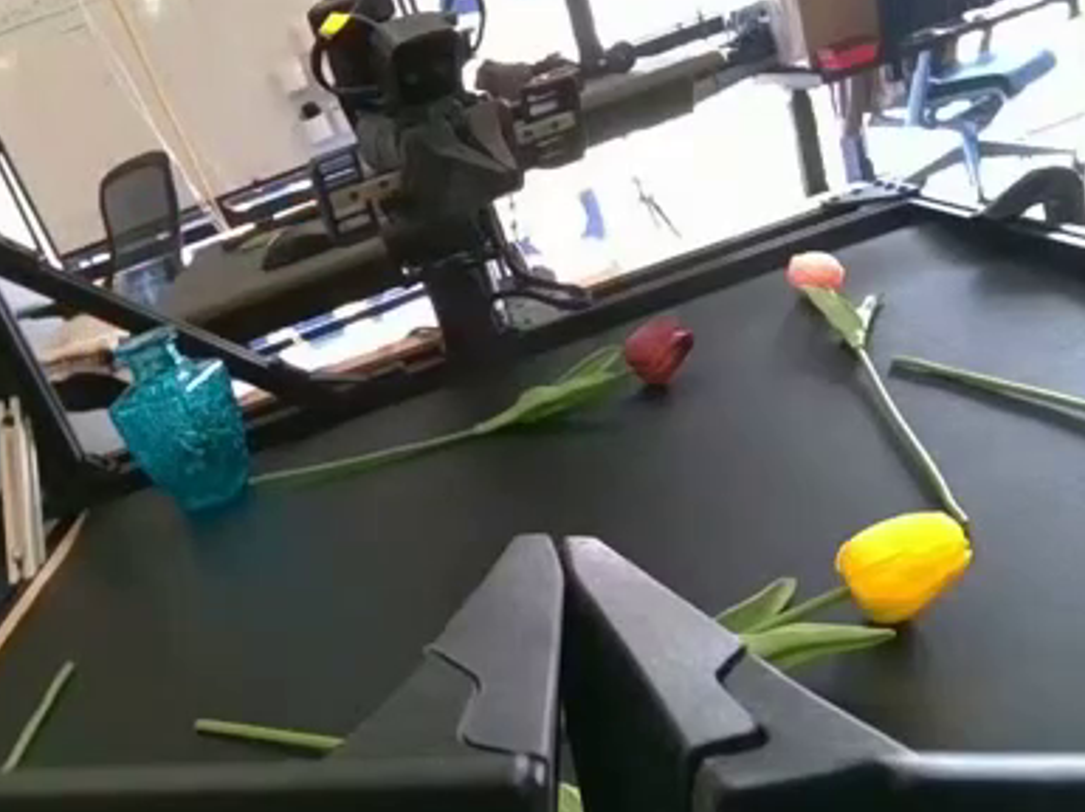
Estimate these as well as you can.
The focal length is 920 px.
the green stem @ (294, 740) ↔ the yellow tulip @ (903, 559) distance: 253 millimetres
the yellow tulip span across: 33 millimetres
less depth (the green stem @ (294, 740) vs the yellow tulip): the yellow tulip
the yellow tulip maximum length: 46 millimetres
